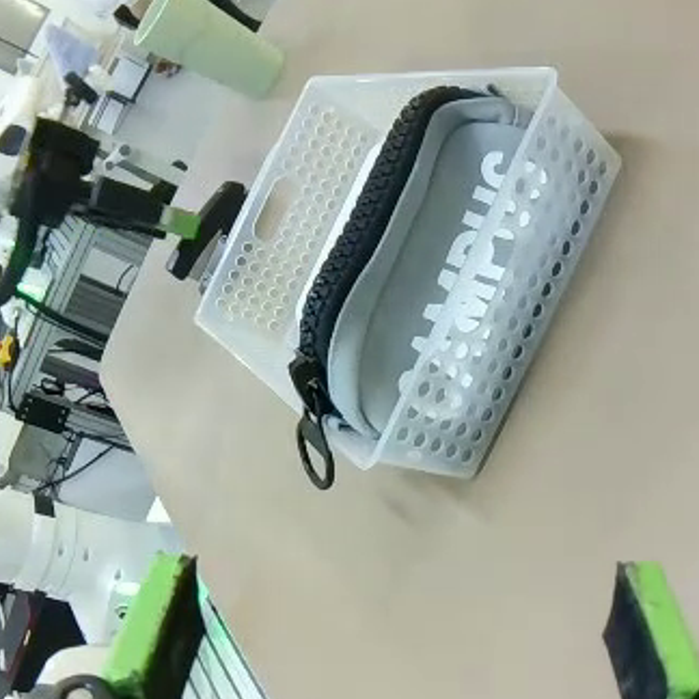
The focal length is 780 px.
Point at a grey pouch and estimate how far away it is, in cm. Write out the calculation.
Pixel: (372, 288)
Edge pixels: (300, 459), (471, 91)
Size in the image = √((471 − 300)² + (459 − 91)²) = 406 px
Real size ≈ 21.8 cm
Depth = focal length × real size / size in the image = 780 × 21.8 / 406 = 41.9 cm
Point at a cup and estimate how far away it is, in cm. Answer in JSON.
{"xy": [186, 29], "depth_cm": 79.6}
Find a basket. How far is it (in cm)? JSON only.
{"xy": [536, 210], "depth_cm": 37.3}
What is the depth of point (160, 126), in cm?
429.7
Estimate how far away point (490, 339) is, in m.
0.385
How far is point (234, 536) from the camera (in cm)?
58.6
